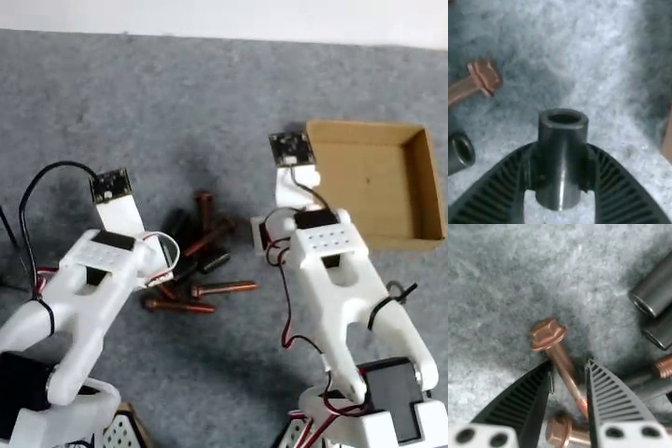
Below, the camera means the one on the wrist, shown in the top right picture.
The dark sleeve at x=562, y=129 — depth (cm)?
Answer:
About 10.8 centimeters
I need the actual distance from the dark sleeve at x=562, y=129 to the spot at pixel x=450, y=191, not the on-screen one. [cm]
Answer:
About 8.4 centimeters
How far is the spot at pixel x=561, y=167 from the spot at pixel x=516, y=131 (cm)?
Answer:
About 4.8 centimeters
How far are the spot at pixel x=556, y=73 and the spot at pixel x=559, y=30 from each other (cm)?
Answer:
About 2.1 centimeters
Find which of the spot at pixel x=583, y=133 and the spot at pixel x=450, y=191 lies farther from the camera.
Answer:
The spot at pixel x=450, y=191
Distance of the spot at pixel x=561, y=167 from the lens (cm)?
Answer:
About 11.2 centimeters
